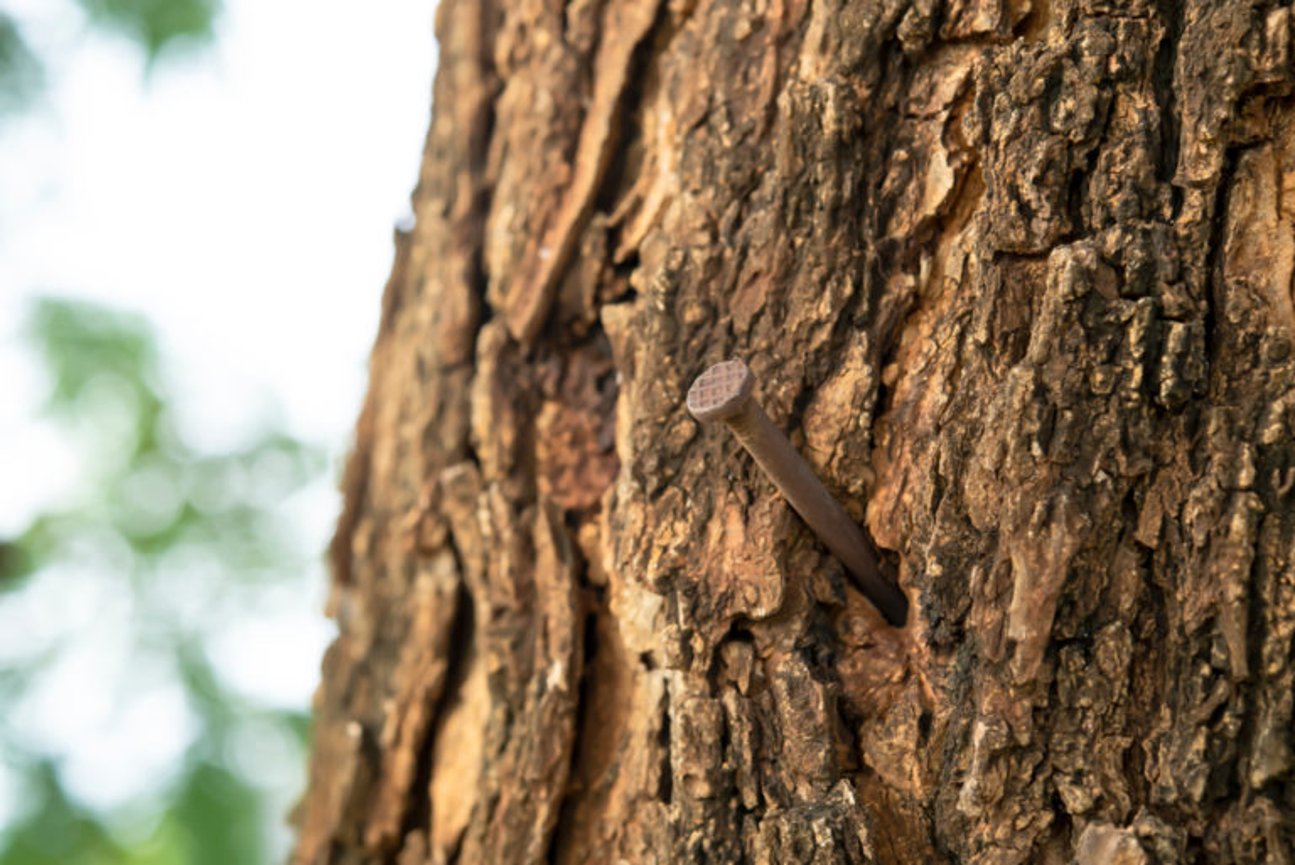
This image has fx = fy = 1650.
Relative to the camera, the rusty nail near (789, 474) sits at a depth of 220 mm.
